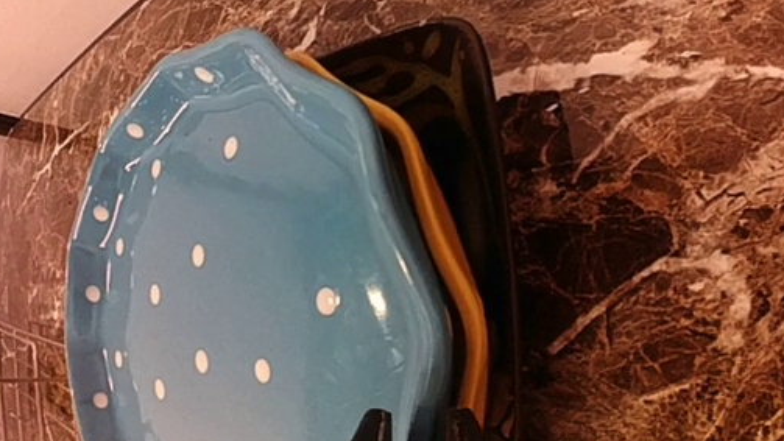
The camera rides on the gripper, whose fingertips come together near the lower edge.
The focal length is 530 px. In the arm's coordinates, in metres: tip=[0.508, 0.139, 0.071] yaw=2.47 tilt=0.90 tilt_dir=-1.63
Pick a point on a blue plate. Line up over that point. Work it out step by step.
Blue plate: at (256, 303)
Going straight down, the gripper lands at: (419, 431)
Gap right in the image ≈ -0.064 m
Gap up in the image ≈ 0.024 m
Image right, in the arm's axes = (cos(yaw), sin(yaw)) = (cos(2.47), sin(2.47)) = (-0.783, 0.622)
Image up, in the arm's axes = (-sin(yaw), cos(yaw)) = (-0.622, -0.783)
Move = gap right × image right + gap up × image up = -0.064 × (-0.783, 0.622) + 0.024 × (-0.622, -0.783) = (0.035, -0.059) m
Target = tip + move = (0.508, 0.139) + (0.035, -0.059) = (0.543, 0.080) m
Length of the move = √(0.035² + (-0.059)²) = 0.069 m
Lined up to begin with (within 0.02 m)? 0.069 ≥ 0.02, so no
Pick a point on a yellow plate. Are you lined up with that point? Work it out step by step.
Yellow plate: at (434, 212)
Going straight down, the gripper lands at: (419, 431)
Gap right in the image ≈ -0.001 m
Gap up in the image ≈ 0.045 m
Image right, in the arm's axes = (cos(yaw), sin(yaw)) = (cos(2.47), sin(2.47)) = (-0.783, 0.622)
Image up, in the arm's axes = (-sin(yaw), cos(yaw)) = (-0.622, -0.783)
Move = gap right × image right + gap up × image up = -0.001 × (-0.783, 0.622) + 0.045 × (-0.622, -0.783) = (-0.027, -0.036) m
Target = tip + move = (0.508, 0.139) + (-0.027, -0.036) = (0.481, 0.103) m
Length of the move = √((-0.027)² + (-0.036)²) = 0.045 m
Lined up (within 0.02 m)? 0.045 ≥ 0.02, so no
